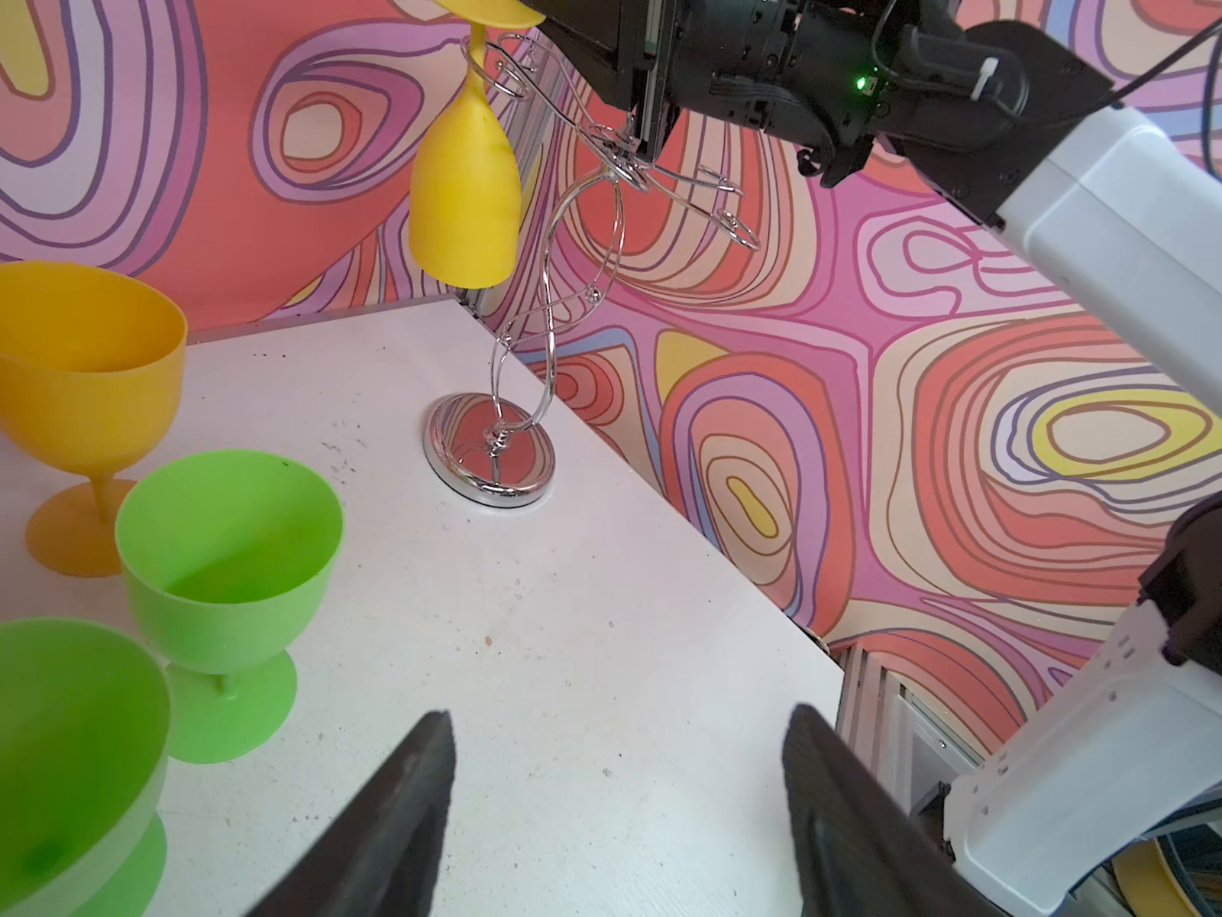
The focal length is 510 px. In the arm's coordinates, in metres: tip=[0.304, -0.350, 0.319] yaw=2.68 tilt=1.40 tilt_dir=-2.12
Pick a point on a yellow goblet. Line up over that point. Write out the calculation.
Yellow goblet: at (69, 338)
Where the gripper would land: below the image
Gap right in the image ≈ -0.246 m
Gap up in the image ≈ 0.217 m
Image right, in the arm's axes = (cos(yaw), sin(yaw)) = (cos(2.68), sin(2.68)) = (-0.895, 0.445)
Image up, in the arm's axes = (-sin(yaw), cos(yaw)) = (-0.445, -0.895)
Move = gap right × image right + gap up × image up = -0.246 × (-0.895, 0.445) + 0.217 × (-0.445, -0.895) = (0.124, -0.304) m
Target = tip + move = (0.304, -0.350) + (0.124, -0.304) = (0.428, -0.654) m
Length of the move = √(0.124² + (-0.304)²) = 0.328 m
Already lined up (within 0.02 m)? 0.328 ≥ 0.02, so no
